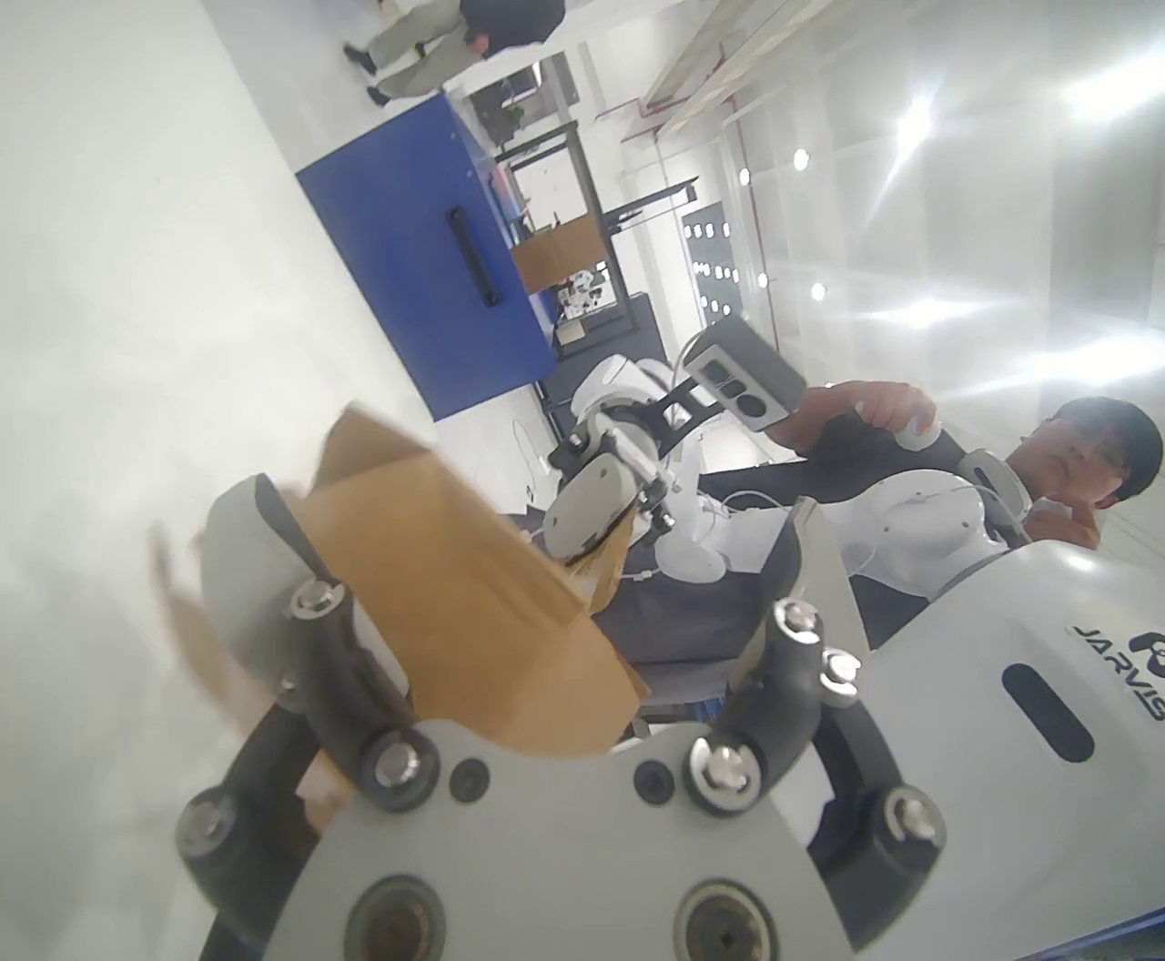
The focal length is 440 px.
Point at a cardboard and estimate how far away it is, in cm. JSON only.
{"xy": [548, 258], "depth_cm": 74.6}
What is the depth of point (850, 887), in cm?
6.0
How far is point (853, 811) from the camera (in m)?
0.069
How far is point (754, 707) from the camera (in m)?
0.070
